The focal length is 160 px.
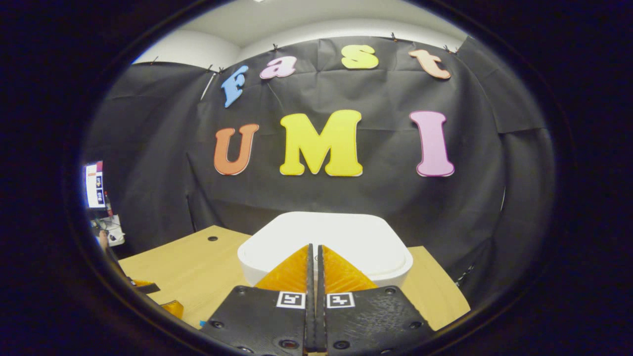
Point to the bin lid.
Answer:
[356, 237]

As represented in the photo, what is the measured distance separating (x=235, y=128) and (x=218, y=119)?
198 mm

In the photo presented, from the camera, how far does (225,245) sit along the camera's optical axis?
587mm

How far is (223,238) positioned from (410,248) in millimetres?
907

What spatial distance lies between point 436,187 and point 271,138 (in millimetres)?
742

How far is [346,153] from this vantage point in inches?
23.00

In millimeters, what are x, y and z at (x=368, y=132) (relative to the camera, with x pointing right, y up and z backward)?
(192, 217, -560)

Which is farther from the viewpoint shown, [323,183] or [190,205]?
[190,205]

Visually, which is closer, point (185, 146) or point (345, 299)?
point (345, 299)

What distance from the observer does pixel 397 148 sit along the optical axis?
0.532 m

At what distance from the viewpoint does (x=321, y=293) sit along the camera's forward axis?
0.072 metres

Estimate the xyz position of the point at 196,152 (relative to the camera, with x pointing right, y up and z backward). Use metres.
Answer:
(-0.798, 0.223, -0.793)

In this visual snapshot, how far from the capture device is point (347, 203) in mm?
603

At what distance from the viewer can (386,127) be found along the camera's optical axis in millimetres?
541

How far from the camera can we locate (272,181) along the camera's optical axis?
679mm

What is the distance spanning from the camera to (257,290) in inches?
2.54

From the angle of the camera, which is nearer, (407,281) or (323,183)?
(407,281)

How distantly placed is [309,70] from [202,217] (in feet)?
3.854
